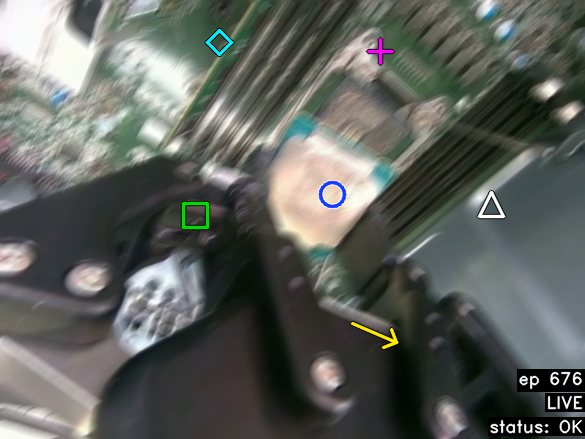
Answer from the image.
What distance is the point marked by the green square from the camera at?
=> 10.2 centimeters
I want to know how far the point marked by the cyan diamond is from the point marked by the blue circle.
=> 10.9 centimeters
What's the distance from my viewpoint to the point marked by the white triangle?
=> 22.6 centimeters
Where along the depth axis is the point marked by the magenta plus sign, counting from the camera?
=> 19.0 centimeters
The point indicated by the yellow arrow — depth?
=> 8.9 centimeters
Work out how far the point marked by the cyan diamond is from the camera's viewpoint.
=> 18.9 centimeters
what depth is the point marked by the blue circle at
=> 14.2 centimeters
